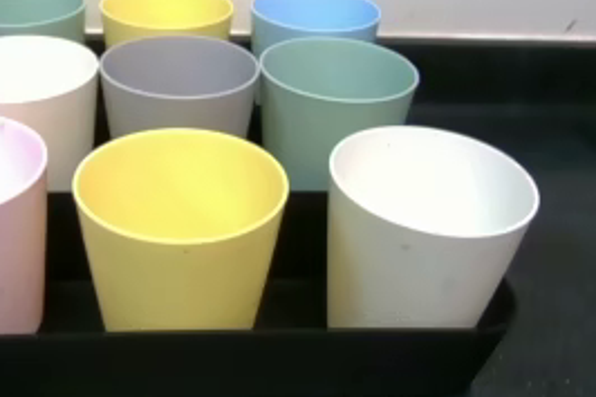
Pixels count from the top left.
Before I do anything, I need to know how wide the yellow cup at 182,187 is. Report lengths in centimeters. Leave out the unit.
7
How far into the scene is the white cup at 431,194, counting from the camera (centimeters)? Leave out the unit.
29
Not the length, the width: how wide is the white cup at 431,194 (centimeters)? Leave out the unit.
7
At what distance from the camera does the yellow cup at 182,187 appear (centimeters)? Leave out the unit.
29
